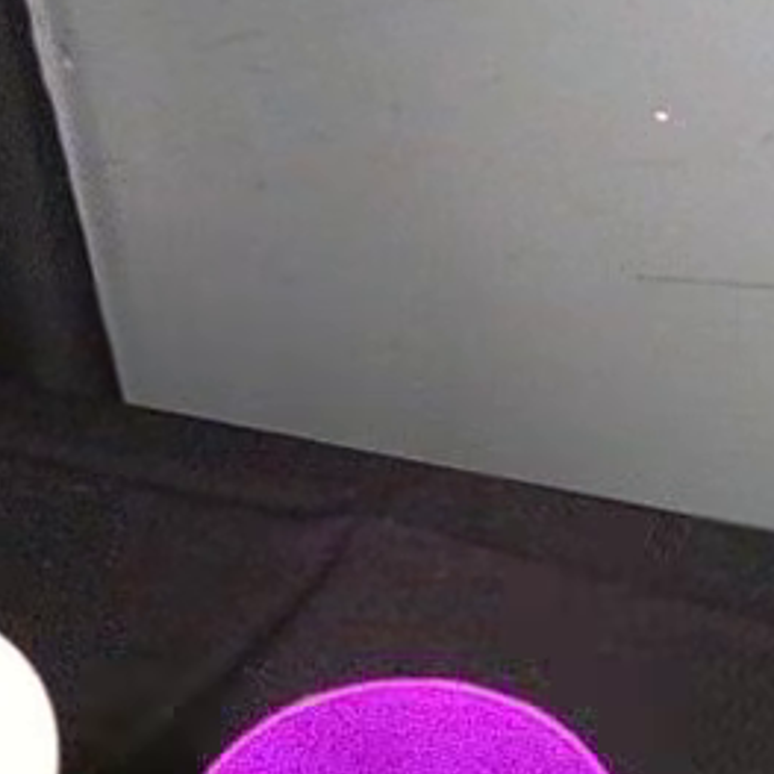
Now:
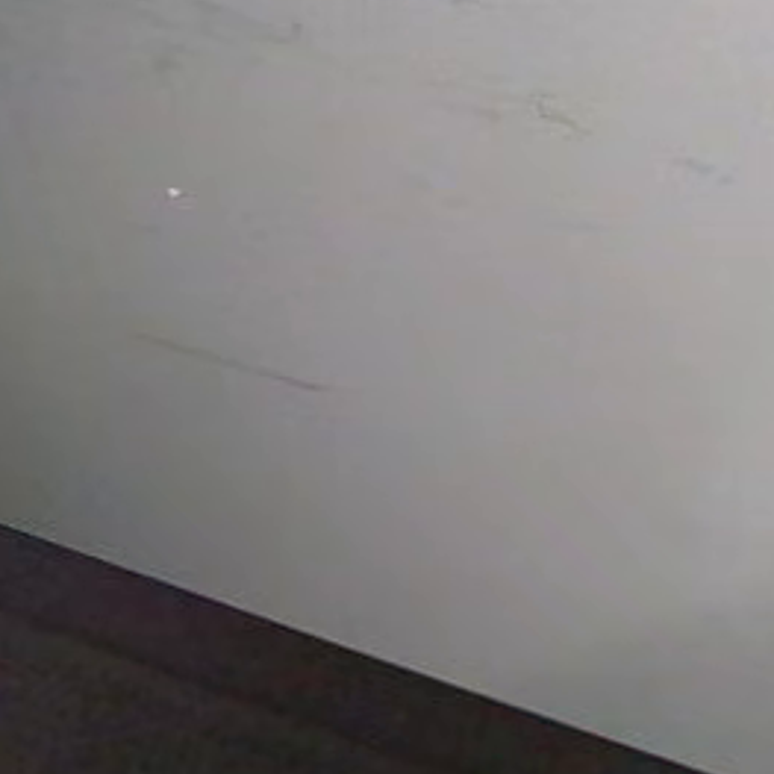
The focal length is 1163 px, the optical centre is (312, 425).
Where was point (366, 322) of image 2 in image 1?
out of view
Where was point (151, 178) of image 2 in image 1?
[636, 105]
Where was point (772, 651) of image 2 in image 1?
out of view
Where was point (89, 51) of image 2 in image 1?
out of view
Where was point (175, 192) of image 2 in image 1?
[665, 114]
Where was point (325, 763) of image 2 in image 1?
out of view
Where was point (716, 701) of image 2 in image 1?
out of view
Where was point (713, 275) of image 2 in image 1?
out of view
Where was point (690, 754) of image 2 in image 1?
out of view
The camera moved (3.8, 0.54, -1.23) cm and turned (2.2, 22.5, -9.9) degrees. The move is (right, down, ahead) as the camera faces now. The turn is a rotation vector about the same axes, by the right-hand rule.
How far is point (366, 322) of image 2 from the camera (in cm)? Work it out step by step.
Same point in image 1: out of view, so can't triangulate
Depth ≈ 64.3 cm
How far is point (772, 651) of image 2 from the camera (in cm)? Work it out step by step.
Same point in image 1: out of view, so can't triangulate
Depth ≈ 65.5 cm
